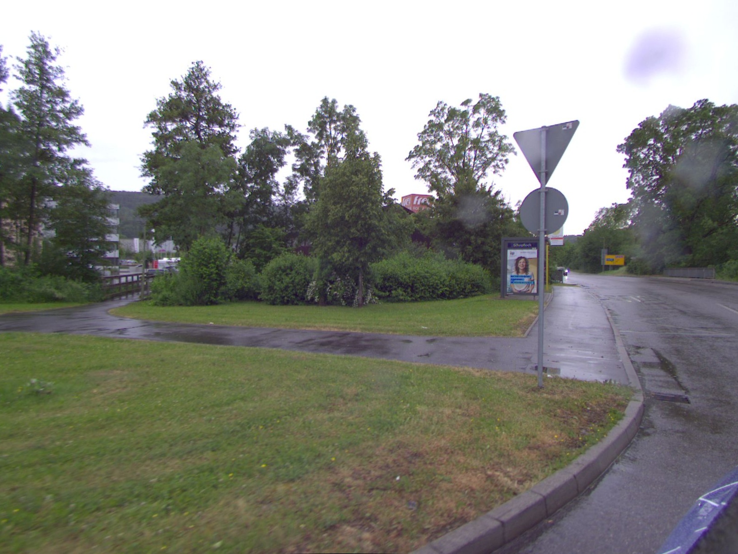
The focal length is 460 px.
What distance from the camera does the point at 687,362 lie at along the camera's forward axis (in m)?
8.46

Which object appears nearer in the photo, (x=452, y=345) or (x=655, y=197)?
(x=452, y=345)

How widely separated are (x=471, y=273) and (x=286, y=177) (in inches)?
759

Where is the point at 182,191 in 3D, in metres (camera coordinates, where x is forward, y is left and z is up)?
(23.40, 9.72, 4.29)

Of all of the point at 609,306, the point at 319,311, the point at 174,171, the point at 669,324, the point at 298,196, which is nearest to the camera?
the point at 669,324

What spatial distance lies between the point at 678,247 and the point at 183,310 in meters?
56.7

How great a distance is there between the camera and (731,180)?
5422 cm

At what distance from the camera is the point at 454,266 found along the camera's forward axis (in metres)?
24.0

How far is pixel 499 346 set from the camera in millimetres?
9526

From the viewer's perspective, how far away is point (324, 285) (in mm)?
19042

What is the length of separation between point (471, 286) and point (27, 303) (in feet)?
67.6

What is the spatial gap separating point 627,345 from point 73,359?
10753 mm

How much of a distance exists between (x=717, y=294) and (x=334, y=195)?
19.5m

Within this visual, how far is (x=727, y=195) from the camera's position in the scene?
53684 millimetres

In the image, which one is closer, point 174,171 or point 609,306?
point 609,306

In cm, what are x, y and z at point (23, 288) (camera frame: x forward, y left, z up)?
(1992, 1563, -52)

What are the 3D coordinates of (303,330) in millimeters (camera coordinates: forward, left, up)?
(11878, 1714, -1336)

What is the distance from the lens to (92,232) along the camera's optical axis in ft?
90.9

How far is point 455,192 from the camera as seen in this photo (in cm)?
2806

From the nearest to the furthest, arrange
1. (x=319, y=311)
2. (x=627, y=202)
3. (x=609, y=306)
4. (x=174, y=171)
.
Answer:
(x=319, y=311)
(x=609, y=306)
(x=174, y=171)
(x=627, y=202)

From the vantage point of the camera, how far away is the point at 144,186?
3167 centimetres

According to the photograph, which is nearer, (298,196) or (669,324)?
(669,324)

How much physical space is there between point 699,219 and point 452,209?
138 feet
